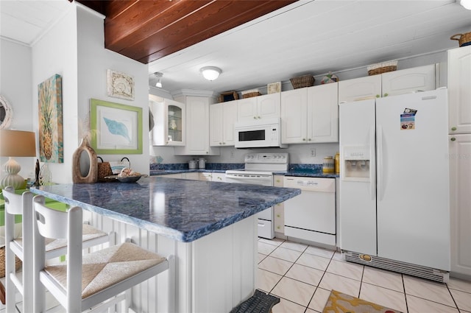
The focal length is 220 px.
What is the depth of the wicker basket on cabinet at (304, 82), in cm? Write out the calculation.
Endpoints: (290, 83), (315, 79)
Real span ≈ 35.3 cm
Apparent span = √((315 - 290)² + (83 - 79)²) = 25 px
Depth = focal length × real span / apparent span = 220 × 35.3 / 25 = 310.6 cm
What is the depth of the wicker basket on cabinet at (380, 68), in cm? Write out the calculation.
Endpoints: (367, 71), (397, 64)
Real span ≈ 37.2 cm
Apparent span = √((397 - 367)² + (71 - 64)²) = 31 px
Depth = focal length × real span / apparent span = 220 × 37.2 / 31 = 264.0 cm
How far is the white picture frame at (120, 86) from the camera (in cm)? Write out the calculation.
Endpoints: (107, 69), (133, 100)
Real span ≈ 35.5 cm
Apparent span = √((133 - 107)² + (100 - 69)²) = 40 px
Depth = focal length × real span / apparent span = 220 × 35.5 / 40 = 195.2 cm
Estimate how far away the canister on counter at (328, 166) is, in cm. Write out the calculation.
Endpoints: (328, 156), (328, 174)
Real span ≈ 24.0 cm
Apparent span = 174 - 156 = 18 px
Depth = focal length × real span / apparent span = 220 × 24.0 / 18 = 293.3 cm
